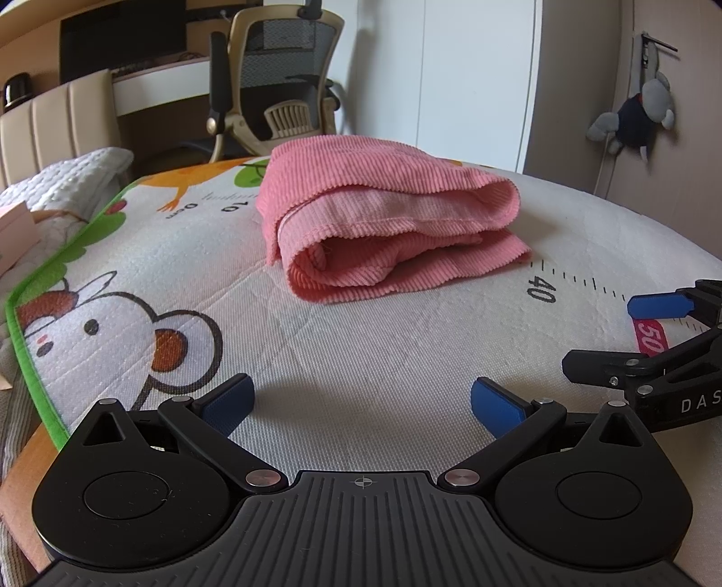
Along the camera's viewing axis, the point at (333, 272) is 20.6 cm out.
The picture puts the point at (330, 201) at a depth of 20.4 cm.
When the point at (252, 32) and the point at (307, 331) are compared by distance to the camera, the closer is the point at (307, 331).
As the crow flies, the point at (117, 86) to the point at (453, 190) is 145.4 cm.
Between the point at (453, 190) and the point at (117, 86), the lens is nearest to the point at (453, 190).
The point at (229, 292) sits 21.5 cm from the camera.
The actual distance between the point at (333, 272) and the point at (307, 331) is close to 4.1 cm.
